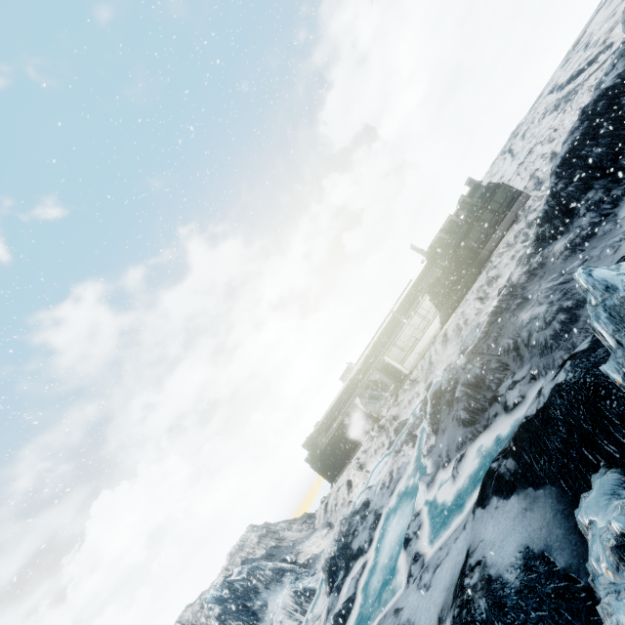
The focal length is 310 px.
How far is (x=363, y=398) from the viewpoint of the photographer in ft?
134

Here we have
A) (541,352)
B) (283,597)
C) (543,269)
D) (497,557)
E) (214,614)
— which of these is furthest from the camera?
(214,614)

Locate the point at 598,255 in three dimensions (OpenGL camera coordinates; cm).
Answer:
(1006, 201, -1101)

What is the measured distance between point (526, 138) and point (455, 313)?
1214 inches

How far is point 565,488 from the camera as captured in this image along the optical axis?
5836 millimetres

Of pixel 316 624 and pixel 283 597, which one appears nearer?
pixel 316 624

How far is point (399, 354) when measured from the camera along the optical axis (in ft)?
97.1

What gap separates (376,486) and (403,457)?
145 inches

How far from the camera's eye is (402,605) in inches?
346

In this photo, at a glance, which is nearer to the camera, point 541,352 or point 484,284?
point 541,352

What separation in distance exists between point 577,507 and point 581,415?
162 cm

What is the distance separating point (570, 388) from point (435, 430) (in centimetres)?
916

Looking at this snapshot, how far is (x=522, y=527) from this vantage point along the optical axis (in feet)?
20.4

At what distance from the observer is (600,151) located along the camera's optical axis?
45.8ft

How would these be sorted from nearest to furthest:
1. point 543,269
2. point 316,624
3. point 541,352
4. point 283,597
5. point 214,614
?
point 541,352
point 543,269
point 316,624
point 283,597
point 214,614

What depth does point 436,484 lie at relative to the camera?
1236cm

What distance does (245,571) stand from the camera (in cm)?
2448

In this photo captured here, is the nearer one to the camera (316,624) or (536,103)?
(316,624)

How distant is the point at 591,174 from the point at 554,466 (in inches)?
565

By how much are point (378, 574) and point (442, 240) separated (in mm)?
26435

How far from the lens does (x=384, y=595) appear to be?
36.5 ft

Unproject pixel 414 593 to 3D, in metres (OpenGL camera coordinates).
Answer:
(2.82, -7.77, -8.65)

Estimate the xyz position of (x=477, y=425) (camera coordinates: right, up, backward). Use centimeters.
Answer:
(613, -420, -1163)
